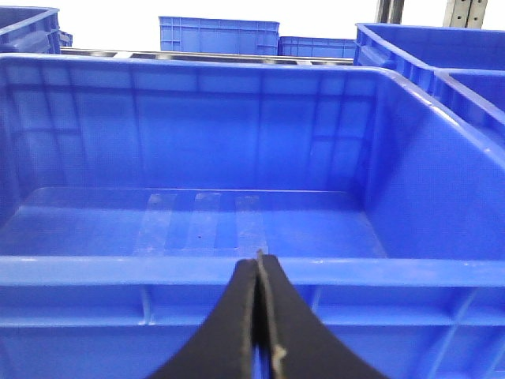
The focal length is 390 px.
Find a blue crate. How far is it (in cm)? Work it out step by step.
Pixel: (183, 33)
Edge pixels: (160, 33), (278, 39)
Apparent span = √((278 − 160)² + (39 − 33)²) = 118 px
Actual span ≈ 42.7 cm
Depth = focal length × actual span ÷ apparent span = 390 × 42.7 ÷ 118 = 141.1 cm
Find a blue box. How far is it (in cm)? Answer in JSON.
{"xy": [28, 28], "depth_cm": 57.1}
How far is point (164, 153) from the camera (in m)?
0.46
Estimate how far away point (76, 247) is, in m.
0.40
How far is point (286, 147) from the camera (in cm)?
46.6
